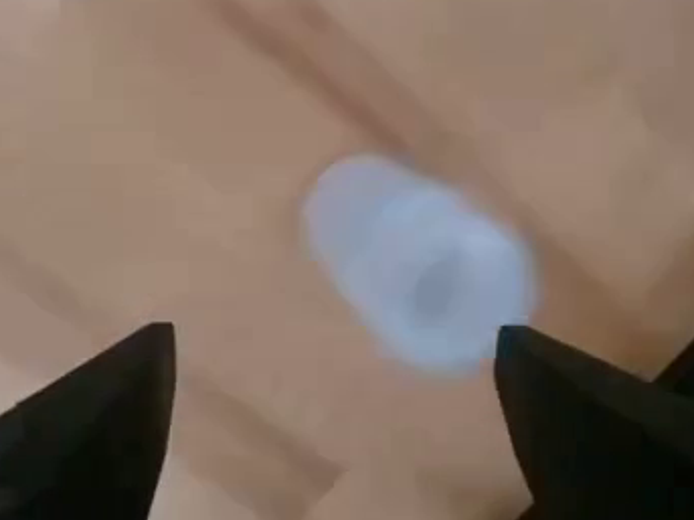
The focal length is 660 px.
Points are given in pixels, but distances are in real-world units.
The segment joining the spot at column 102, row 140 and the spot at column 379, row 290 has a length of 8.5 cm.
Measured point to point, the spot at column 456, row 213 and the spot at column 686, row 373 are 9.9 cm apart.
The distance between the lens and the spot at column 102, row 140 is 15.3 cm.
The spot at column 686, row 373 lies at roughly 22.3 cm from the camera.
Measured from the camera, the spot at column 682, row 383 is 22.2 cm away.
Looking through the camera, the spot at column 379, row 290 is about 18.8 cm away.
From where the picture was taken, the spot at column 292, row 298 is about 18.1 cm away.
